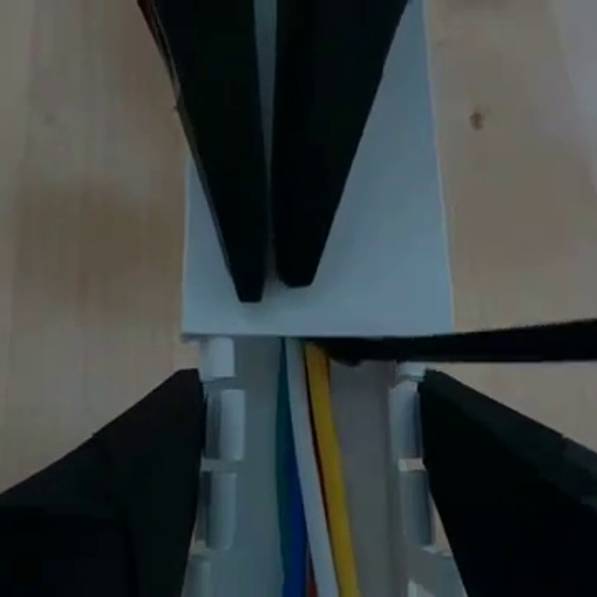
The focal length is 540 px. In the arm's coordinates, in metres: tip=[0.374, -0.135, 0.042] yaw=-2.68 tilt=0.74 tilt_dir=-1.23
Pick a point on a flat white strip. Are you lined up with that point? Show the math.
Flat white strip: at (359, 249)
Spot straight below the gripper: (294, 405)
Gap right in the image: about 0.006 m
Gap up in the image: about 0.021 m
Image right, in the arm's axes = (cos(yaw), sin(yaw)) = (cos(-2.68), sin(-2.68)) = (-0.895, -0.445)
Image up, in the arm's axes = (-sin(yaw), cos(yaw)) = (0.445, -0.895)
Move = gap right * image right + gap up * image up = 0.006 * (-0.895, -0.445) + 0.021 * (0.445, -0.895) = (0.004, -0.021) m
Goal = tip + move = (0.374, -0.135) + (0.004, -0.021) = (0.378, -0.156) m
Length of the move = sqrt(0.004^2 + (-0.021)^2) = 0.021 m
Lined up (within 0.02 m)? 0.021 >= 0.02, so no
